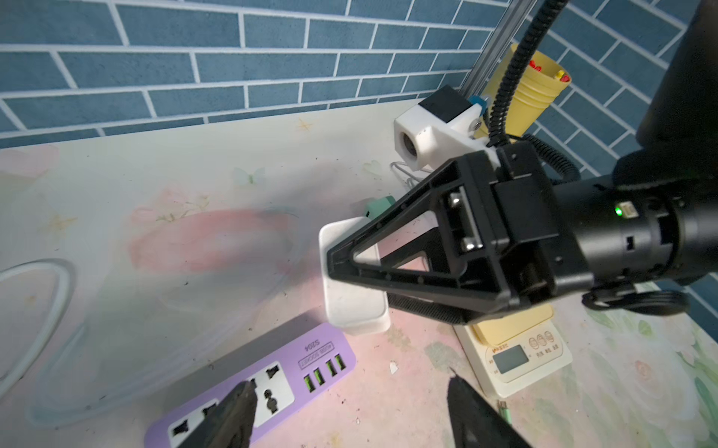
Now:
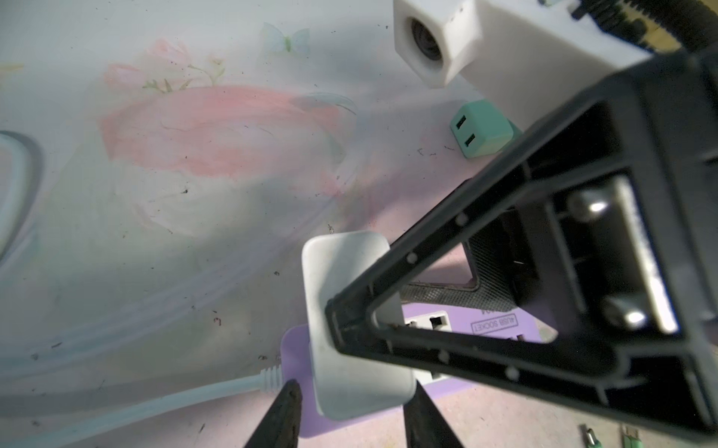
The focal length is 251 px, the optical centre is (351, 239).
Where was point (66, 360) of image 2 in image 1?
[109, 407]
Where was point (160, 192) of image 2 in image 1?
[169, 286]
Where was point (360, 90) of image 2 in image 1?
[300, 201]
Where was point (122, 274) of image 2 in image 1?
[145, 344]
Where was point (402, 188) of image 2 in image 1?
hidden
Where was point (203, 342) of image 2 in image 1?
[202, 382]
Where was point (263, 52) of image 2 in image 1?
[234, 186]
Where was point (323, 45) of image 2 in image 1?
[274, 176]
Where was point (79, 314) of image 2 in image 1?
[117, 375]
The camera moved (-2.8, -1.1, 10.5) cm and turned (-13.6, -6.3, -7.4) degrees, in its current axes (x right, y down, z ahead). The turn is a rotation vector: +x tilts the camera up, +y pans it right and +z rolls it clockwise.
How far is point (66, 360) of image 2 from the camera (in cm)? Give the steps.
Match in image 1: (109, 407)
Lens distortion: small, but non-square pixels can throw off triangulation
Estimated depth ≈ 12.8 cm
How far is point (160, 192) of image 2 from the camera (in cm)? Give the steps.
Match in image 1: (169, 286)
Lens distortion: small
With the camera's turn undone = (169, 286) rotated by (13.6, 6.3, 7.4) degrees = (208, 205)
Parallax in x = 208 − 160 = 48 px
Pixels from centre = 208 − 351 = -143 px
Depth = (focal length × move right − pixels from centre × move ahead) ÷ parallax = (251 × (-2.8) − (-143) × 10.5) ÷ 48 = (-702.8 − (-1501.5)) ÷ 48 = 798.7 ÷ 48 = 16.6 cm
